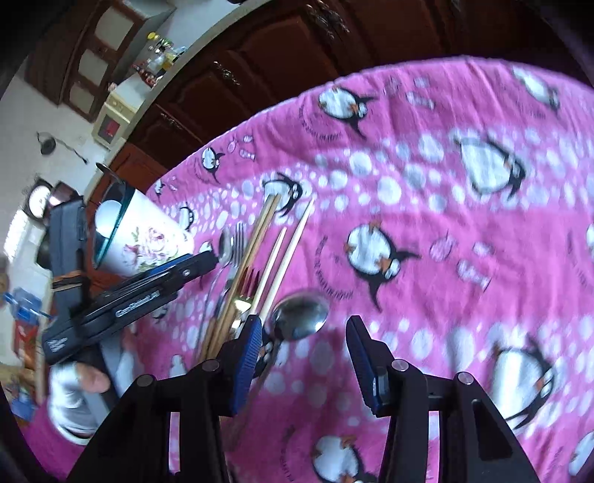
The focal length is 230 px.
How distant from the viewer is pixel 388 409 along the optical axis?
61 millimetres

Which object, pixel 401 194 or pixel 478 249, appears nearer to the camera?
pixel 478 249

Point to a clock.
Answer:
(38, 198)

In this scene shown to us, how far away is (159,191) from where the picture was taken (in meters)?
0.375

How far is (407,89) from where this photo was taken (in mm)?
132

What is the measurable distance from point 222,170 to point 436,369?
0.971 ft

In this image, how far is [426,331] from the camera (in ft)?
0.362

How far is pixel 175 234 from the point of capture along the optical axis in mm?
266

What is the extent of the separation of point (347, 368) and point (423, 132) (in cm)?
18.0

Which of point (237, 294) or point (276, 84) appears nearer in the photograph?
point (237, 294)

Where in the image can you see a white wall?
[22,123]

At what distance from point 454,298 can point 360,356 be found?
6.8 cm

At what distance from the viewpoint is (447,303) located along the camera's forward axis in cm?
10.9

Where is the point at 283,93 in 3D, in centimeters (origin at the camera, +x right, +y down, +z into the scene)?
(-6.0, -64.9, 69.7)

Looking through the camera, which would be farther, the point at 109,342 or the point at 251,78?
the point at 251,78

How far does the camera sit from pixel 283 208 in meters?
0.212

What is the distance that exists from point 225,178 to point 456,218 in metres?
0.255

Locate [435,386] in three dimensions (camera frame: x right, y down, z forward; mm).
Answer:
(49, 44, 63)

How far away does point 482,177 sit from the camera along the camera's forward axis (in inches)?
4.46
